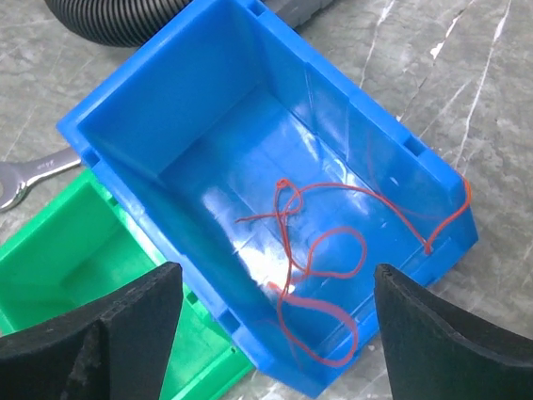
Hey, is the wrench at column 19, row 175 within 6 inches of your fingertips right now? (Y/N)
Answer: N
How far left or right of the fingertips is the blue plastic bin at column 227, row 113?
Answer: Left by 5.3 centimetres
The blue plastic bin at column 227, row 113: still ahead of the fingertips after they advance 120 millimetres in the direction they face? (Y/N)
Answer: Y
